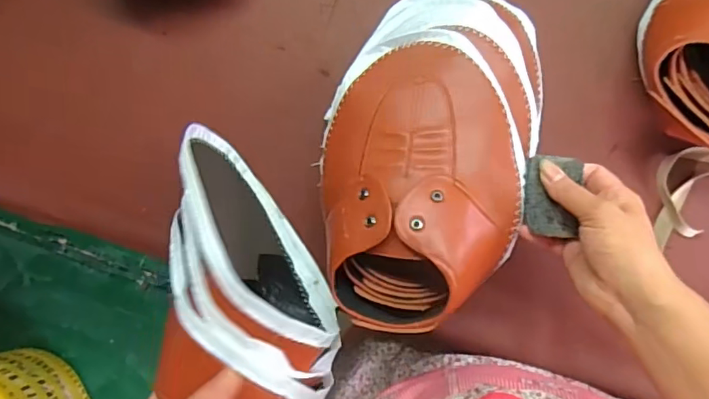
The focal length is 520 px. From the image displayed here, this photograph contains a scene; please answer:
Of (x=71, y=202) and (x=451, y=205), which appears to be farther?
(x=71, y=202)

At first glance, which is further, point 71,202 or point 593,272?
point 71,202

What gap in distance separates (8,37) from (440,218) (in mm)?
578

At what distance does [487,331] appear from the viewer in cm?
56.5

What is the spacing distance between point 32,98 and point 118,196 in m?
0.150

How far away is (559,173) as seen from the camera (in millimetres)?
428

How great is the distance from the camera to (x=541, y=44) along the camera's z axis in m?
0.547

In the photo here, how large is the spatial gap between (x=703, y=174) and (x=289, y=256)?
42.0 cm

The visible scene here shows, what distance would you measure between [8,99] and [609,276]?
2.222ft

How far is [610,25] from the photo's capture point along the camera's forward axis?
0.541 metres

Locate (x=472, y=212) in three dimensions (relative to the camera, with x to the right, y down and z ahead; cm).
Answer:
(9.5, 1.0, 42.5)

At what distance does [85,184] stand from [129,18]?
20.9cm

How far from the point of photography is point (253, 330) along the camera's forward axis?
0.372 metres

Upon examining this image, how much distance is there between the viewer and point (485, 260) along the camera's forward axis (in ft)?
1.396

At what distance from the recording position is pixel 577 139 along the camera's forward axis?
0.539 meters

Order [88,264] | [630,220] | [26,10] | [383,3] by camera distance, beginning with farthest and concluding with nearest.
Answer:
[88,264] → [26,10] → [383,3] → [630,220]

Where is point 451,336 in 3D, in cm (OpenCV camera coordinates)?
(10.7, 15.1, 57.9)

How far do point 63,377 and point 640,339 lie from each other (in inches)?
55.96

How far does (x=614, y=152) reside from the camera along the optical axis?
1.746ft

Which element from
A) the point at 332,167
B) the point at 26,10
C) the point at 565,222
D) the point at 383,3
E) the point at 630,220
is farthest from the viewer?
the point at 26,10

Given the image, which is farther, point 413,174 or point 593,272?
point 413,174

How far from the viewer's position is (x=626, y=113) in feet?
1.745

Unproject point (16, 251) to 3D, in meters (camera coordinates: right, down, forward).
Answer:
(-0.949, 0.146, 1.473)
